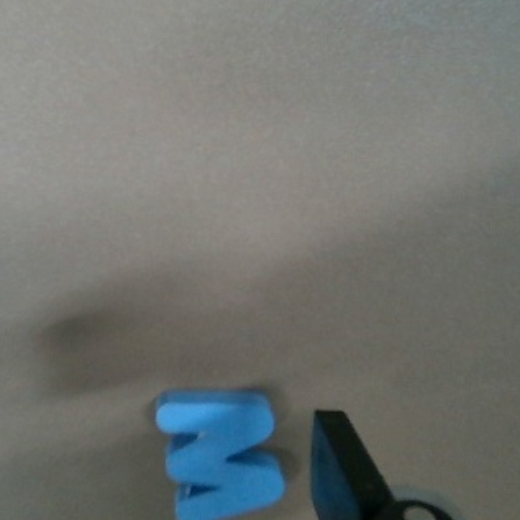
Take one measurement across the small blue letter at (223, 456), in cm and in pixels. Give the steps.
Actual size ≈ 3.6 cm
Edge pixels: (209, 391), (236, 515)
Size in the image = √((236 - 209)² + (515 - 391)²) = 127 px
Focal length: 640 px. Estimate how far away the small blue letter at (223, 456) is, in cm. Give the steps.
Depth = focal length · actual size / size in the image = 640 · 3.6 / 127 = 18.1 cm
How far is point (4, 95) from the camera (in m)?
0.165
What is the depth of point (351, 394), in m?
0.177
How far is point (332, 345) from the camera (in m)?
0.174
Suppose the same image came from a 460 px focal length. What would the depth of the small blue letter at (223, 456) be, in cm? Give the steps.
Depth = focal length · actual size / size in the image = 460 · 3.6 / 127 = 13.0 cm
